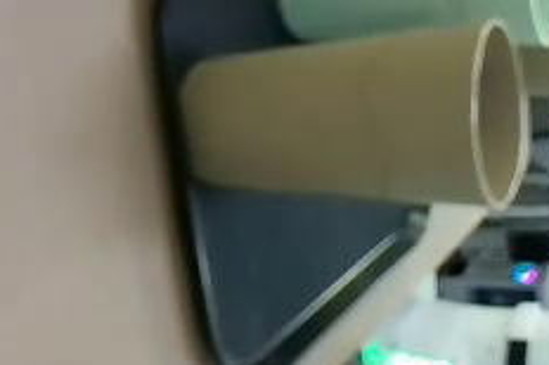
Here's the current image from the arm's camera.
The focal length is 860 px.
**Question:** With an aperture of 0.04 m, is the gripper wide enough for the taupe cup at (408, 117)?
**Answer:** no

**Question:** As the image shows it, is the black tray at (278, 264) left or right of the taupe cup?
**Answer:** left

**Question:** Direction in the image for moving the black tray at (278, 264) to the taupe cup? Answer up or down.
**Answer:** up

